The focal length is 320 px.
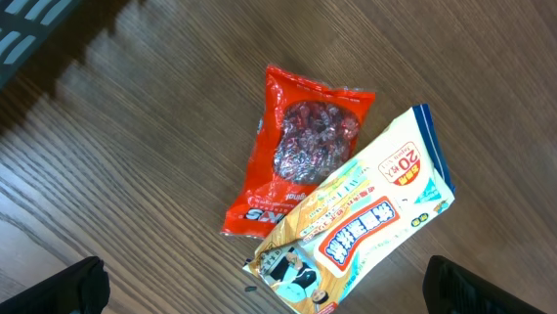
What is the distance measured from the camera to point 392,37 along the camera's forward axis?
31.7cm

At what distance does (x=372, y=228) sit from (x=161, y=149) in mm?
214

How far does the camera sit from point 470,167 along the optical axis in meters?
0.36

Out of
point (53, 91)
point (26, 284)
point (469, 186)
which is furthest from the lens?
point (469, 186)

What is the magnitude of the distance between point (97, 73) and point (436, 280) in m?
0.28

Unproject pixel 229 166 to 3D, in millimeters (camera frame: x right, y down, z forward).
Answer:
(-48, 9, 303)

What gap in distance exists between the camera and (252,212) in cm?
29.4

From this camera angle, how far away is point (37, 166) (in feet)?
0.88

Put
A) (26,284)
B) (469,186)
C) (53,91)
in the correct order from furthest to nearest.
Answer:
1. (469,186)
2. (26,284)
3. (53,91)

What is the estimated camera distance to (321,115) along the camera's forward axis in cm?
28.1

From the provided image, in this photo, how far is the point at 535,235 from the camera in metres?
0.40

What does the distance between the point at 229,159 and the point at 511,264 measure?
377 millimetres

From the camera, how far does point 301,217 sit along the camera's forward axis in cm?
28.3

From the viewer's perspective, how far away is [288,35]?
295mm

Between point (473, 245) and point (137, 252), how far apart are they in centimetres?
37.9

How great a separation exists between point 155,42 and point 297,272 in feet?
0.78

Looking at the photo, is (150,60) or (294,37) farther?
(294,37)

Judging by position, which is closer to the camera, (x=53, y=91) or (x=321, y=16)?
(x=53, y=91)

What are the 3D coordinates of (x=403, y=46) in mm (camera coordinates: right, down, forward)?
(124, -110, 321)

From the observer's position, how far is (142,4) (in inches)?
10.37

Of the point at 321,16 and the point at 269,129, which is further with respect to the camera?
the point at 321,16

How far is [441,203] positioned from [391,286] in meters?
0.12

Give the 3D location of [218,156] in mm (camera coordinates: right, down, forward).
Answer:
(-57, -1, 299)
